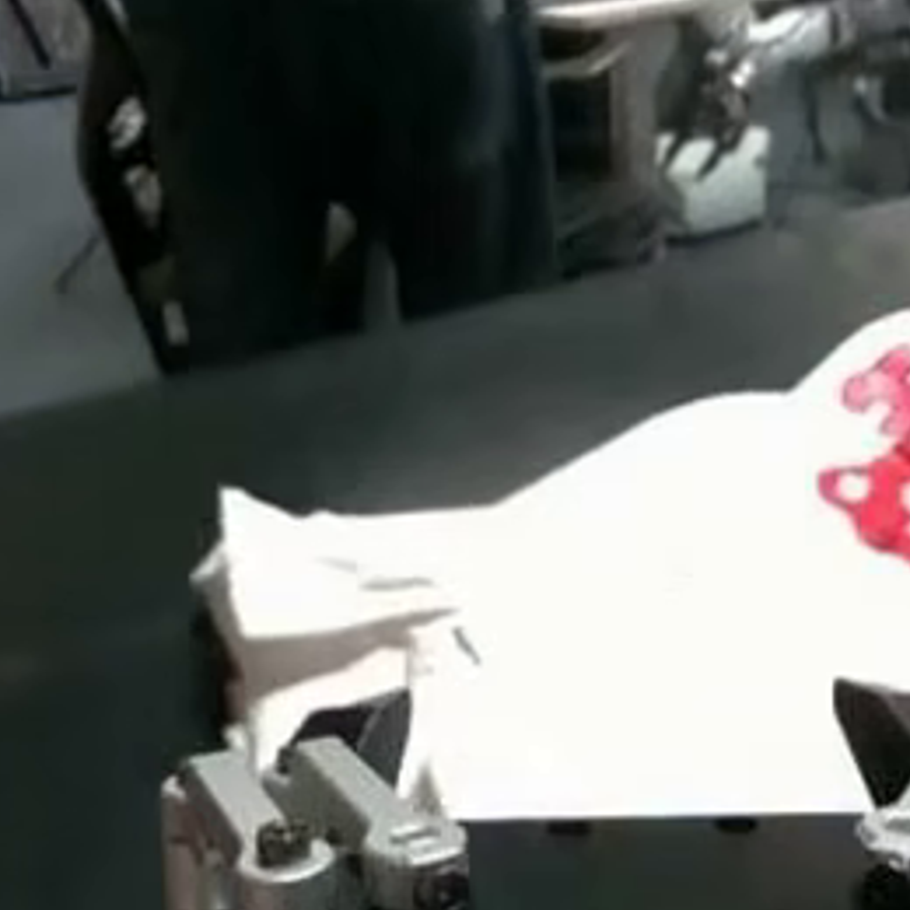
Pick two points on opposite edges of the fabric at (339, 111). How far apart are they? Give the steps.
Physical span ≈ 35.6 cm
Edge pixels: (160, 144), (536, 77)
Apparent span = √((536 - 160)² + (144 - 77)²) = 382 px
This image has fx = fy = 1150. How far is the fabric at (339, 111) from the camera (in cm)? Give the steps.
Depth = focal length · physical span / apparent span = 1150 · 35.6 / 382 = 107.2 cm
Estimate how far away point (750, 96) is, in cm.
206.4
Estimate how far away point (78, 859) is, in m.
0.293
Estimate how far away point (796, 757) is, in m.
0.264
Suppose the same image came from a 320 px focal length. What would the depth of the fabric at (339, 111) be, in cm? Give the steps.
Depth = focal length · physical span / apparent span = 320 · 35.6 / 382 = 29.8 cm
